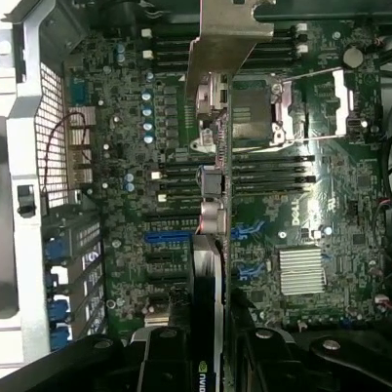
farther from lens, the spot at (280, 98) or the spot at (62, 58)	the spot at (280, 98)
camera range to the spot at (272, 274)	386 millimetres
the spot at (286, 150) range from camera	379 millimetres
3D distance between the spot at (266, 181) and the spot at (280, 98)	82 millimetres
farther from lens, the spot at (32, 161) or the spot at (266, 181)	the spot at (266, 181)
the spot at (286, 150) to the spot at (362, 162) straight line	79 millimetres
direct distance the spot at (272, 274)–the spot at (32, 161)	256 millimetres
